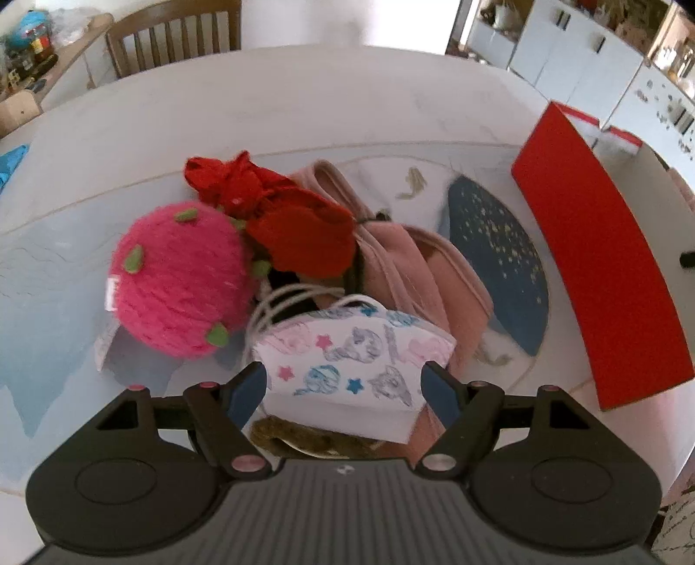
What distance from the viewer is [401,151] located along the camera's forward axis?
0.311 m

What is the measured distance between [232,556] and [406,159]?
0.330 metres

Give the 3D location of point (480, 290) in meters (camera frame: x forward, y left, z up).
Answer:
(0.189, -0.084, -0.001)

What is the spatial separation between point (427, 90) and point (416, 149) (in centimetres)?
15.8

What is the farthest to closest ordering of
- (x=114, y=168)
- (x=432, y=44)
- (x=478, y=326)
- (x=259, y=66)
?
(x=432, y=44), (x=259, y=66), (x=114, y=168), (x=478, y=326)

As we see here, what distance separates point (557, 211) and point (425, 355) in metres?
0.215

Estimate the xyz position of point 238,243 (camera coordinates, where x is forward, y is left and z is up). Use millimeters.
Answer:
(173, 59, 25)

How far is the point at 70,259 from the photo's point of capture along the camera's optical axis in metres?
0.215

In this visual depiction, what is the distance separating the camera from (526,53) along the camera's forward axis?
5.610 ft

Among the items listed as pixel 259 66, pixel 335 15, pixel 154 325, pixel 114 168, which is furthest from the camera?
pixel 335 15

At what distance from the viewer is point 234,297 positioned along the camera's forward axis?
167 mm

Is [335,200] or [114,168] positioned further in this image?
[114,168]

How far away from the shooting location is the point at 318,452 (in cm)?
15.3

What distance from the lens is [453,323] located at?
187 millimetres

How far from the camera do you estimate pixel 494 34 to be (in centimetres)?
191.2

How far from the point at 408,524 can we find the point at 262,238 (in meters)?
0.153

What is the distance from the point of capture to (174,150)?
11.16 inches

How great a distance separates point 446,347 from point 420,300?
31 mm

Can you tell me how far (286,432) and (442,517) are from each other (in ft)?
0.415

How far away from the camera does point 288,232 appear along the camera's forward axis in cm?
16.0

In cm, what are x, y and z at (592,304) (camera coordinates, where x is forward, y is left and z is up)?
(22.2, -21.5, -1.4)

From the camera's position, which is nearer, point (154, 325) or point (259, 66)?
point (154, 325)

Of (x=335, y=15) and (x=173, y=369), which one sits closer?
(x=173, y=369)
